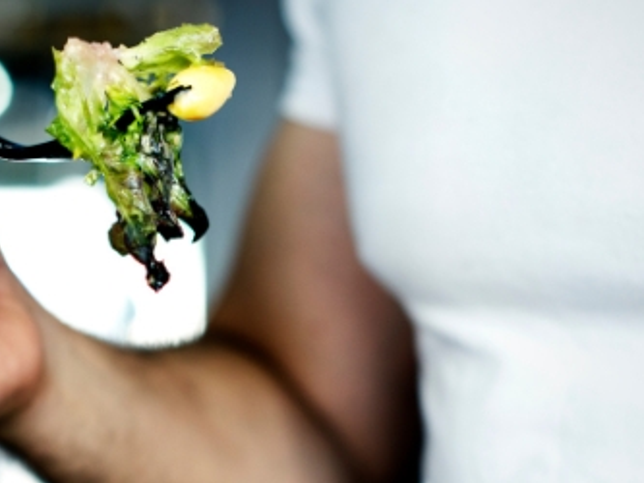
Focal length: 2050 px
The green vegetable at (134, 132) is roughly 4 centimetres across.
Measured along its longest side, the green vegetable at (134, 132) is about 8 centimetres.
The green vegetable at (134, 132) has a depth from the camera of 67 centimetres.
